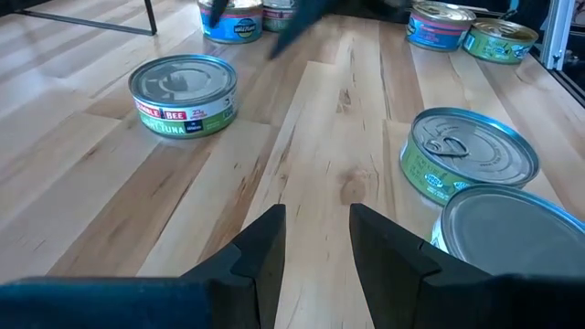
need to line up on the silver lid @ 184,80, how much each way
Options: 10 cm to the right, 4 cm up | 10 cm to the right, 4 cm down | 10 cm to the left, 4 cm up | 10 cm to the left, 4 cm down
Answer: 10 cm to the left, 4 cm up
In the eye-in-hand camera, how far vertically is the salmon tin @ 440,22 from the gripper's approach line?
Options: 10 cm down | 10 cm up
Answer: 10 cm up
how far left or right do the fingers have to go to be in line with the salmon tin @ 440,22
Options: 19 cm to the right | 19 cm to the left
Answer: 19 cm to the right
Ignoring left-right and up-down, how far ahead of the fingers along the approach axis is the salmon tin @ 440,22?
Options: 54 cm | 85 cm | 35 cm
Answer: 35 cm
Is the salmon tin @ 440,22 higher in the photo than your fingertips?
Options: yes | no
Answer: yes
